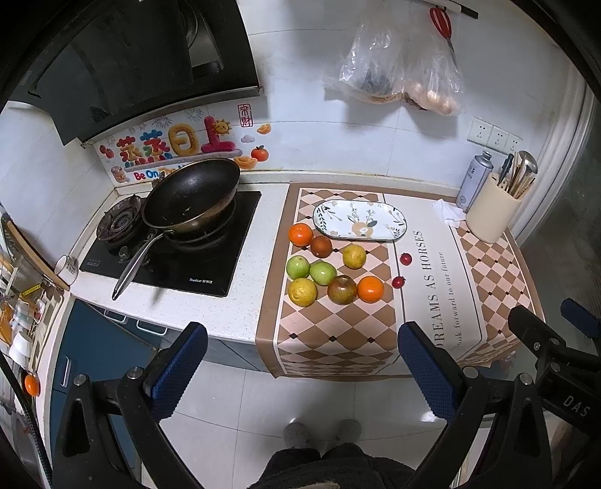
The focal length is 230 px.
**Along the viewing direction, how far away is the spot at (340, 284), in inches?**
18.9 in.

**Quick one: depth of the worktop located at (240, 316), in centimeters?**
49.6 cm.

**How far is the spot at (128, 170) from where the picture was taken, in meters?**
0.761 m.

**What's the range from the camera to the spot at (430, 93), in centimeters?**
39.6 cm.

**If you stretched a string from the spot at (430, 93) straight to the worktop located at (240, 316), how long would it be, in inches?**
27.9 in.

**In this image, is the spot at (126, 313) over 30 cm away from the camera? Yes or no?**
Yes.

